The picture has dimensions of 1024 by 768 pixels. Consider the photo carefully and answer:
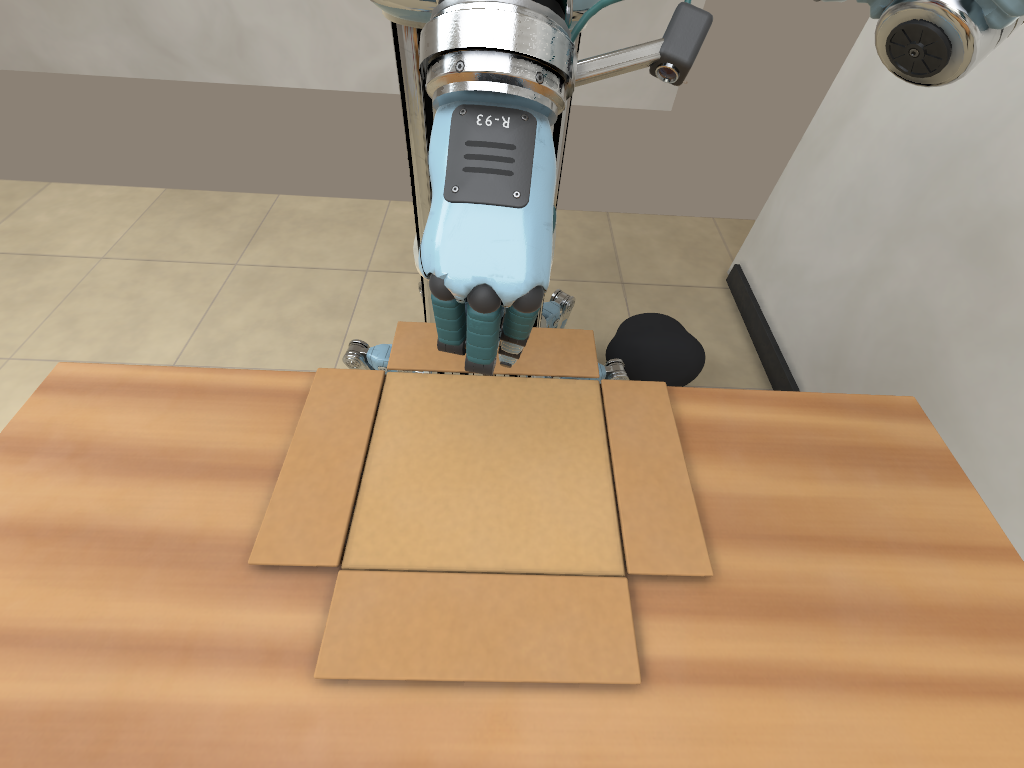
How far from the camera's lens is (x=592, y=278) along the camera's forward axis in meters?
1.72

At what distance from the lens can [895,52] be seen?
16.11 inches

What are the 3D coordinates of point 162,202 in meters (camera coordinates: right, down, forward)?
(-1.518, -0.788, 1.879)

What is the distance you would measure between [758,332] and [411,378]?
5.031 ft

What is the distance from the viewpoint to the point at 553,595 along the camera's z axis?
0.23m

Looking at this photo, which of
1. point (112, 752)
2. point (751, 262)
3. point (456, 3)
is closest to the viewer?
point (456, 3)

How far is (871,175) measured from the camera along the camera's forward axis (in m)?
1.10

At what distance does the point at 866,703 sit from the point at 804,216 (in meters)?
1.50

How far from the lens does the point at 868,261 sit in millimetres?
1097

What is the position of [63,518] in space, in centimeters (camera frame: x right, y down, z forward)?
(-26.0, 7.8, 25.1)

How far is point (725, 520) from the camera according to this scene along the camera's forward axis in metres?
0.27

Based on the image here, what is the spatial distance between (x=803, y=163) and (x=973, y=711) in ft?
5.16

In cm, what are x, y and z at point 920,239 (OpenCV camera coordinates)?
(90.9, -32.2, 96.3)

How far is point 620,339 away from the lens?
1.29 m

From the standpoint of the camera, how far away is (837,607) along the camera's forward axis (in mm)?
244

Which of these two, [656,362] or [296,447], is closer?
[296,447]

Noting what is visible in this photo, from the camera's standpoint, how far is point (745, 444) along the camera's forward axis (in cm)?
30.4

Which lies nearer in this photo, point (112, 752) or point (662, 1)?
point (112, 752)

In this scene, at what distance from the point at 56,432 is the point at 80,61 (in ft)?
12.29

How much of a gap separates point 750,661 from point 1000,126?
3.852 ft

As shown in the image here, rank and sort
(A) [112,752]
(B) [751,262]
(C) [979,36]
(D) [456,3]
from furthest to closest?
1. (B) [751,262]
2. (C) [979,36]
3. (A) [112,752]
4. (D) [456,3]

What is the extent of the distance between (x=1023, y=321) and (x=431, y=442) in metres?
1.08
